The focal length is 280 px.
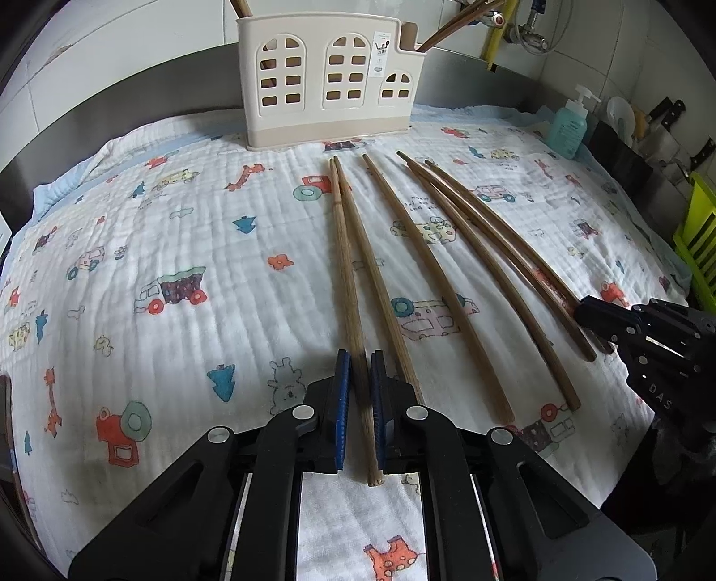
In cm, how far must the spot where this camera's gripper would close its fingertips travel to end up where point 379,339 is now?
1.5

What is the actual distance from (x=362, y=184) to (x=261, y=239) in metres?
0.095

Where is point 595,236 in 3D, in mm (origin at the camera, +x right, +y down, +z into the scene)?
(263, -59, 222)

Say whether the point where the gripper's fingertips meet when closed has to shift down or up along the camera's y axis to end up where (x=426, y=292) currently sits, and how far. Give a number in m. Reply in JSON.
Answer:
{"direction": "up", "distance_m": 0.033}

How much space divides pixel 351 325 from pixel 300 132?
8.27 inches

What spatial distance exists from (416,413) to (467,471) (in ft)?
0.084

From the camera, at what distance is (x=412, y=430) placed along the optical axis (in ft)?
0.228

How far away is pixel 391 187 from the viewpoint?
21.2 cm

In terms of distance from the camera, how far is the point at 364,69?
7.99 inches

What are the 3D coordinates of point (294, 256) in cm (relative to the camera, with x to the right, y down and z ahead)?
(-4.0, -2.0, 16.2)

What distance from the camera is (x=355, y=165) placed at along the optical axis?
0.229 metres

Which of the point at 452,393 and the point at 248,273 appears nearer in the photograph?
the point at 452,393

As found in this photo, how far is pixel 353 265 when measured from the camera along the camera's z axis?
0.530 ft

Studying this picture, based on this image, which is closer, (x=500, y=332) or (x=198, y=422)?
(x=198, y=422)

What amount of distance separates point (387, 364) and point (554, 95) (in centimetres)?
68.7

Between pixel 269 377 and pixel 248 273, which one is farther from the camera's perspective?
pixel 248 273

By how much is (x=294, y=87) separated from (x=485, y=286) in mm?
233

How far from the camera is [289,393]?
11.6 centimetres

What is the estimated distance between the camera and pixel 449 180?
0.229m

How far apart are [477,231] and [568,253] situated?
0.104 metres

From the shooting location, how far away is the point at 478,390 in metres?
0.123

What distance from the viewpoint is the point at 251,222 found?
176mm

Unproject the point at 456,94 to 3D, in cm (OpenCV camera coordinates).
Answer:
(17.1, -35.1, 38.4)

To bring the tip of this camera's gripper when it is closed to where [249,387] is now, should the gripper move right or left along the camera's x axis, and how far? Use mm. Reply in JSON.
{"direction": "left", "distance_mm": 52}

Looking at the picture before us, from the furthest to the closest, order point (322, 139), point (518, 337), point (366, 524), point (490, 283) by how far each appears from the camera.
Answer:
point (322, 139) → point (490, 283) → point (518, 337) → point (366, 524)

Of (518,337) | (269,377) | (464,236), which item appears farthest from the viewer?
(464,236)

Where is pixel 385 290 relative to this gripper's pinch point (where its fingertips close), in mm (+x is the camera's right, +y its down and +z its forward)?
(14, -34, 22)
